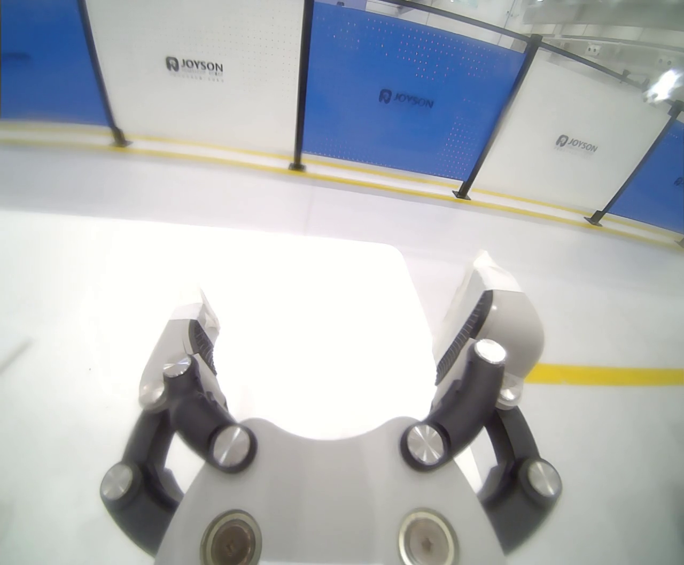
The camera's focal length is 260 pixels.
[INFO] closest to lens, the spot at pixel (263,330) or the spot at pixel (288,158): the spot at pixel (263,330)
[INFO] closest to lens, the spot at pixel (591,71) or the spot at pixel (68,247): the spot at pixel (68,247)
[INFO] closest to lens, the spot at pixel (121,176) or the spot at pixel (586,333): the spot at pixel (586,333)
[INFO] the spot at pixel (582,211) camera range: 2.3 metres
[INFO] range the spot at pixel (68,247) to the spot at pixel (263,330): 0.3 metres
